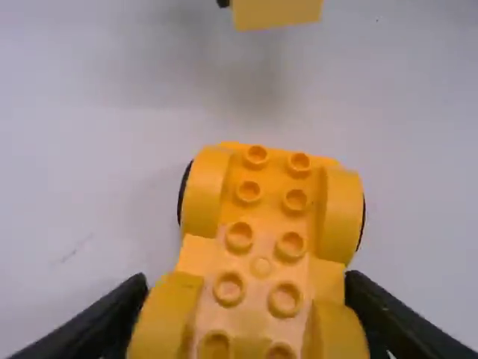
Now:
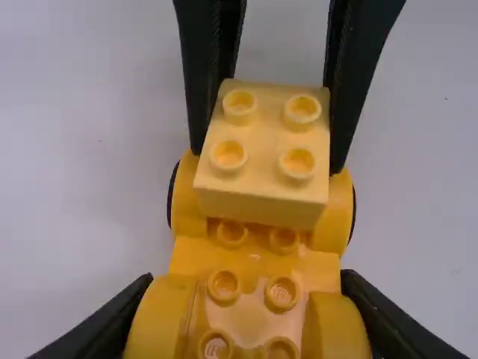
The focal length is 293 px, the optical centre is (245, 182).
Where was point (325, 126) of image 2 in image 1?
moved
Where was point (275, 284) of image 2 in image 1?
moved
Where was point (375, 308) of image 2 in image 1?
on the gripper
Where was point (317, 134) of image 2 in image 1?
moved
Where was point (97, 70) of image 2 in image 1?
out of view
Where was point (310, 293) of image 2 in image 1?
moved
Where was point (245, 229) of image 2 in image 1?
moved
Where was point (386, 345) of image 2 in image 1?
on the gripper
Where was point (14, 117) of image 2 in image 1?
out of view
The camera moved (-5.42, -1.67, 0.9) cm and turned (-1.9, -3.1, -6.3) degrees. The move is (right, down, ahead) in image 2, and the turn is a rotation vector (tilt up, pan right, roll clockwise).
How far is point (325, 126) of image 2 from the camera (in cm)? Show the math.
Match in image 1: it moved, so can't triangulate
Depth by eye ≈ 7.9 cm
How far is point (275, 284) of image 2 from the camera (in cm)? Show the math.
Match in image 1: it moved, so can't triangulate
Depth by eye ≈ 8.0 cm
